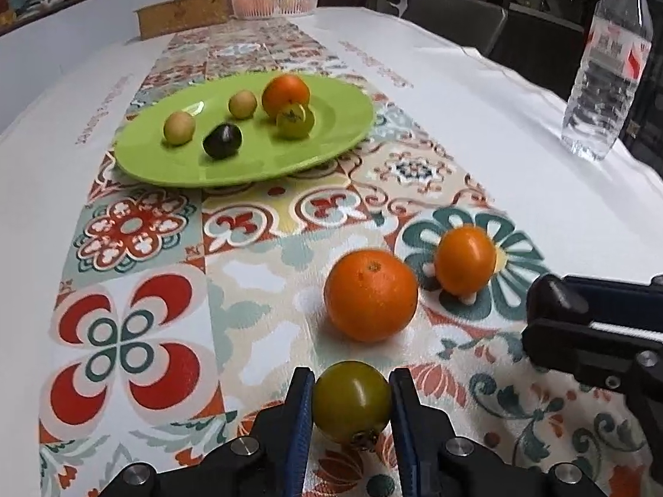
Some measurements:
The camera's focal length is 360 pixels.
Operator: To shift the view from the smaller orange seen at (465, 260) toward the small green tomato seen at (353, 400), should the camera pan left or right?
Robot: left
Operator: To make the smaller orange seen at (465, 260)'s bounding box enclose the small green tomato seen at (353, 400) as well, do you extend it on the right or left side?
Robot: left
